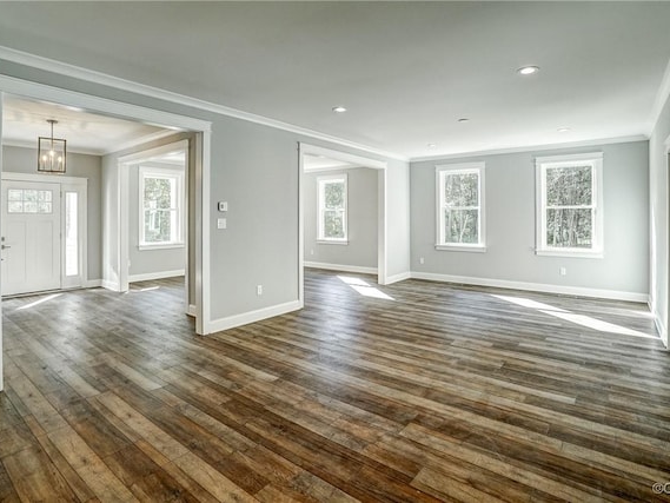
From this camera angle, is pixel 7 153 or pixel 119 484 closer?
pixel 119 484

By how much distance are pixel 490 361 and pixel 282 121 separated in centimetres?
385

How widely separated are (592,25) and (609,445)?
2693 millimetres

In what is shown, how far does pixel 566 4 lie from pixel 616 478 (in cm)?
269

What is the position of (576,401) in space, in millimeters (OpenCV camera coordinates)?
(1757, 1087, 2651)

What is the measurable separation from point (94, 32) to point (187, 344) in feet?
9.54

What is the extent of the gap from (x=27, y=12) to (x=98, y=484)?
283 cm

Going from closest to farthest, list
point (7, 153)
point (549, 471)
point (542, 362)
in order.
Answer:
point (549, 471), point (542, 362), point (7, 153)

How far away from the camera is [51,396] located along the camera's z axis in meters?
2.93

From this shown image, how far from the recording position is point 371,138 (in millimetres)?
6063

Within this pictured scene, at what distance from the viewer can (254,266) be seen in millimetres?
4957

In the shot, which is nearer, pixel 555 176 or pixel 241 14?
pixel 241 14

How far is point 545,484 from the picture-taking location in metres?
1.82

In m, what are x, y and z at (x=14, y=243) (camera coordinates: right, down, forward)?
(-5.47, -0.14, 6.63)

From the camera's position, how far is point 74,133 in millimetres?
5849

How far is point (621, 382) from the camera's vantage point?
295cm

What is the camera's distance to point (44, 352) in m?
3.87

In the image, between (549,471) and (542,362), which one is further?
(542,362)

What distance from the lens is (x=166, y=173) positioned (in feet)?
28.2

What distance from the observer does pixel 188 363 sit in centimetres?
356

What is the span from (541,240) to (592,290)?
1.16 m

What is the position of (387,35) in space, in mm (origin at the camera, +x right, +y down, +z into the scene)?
(377, -1519, 2625)

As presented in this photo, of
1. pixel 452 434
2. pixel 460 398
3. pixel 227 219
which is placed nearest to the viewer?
pixel 452 434
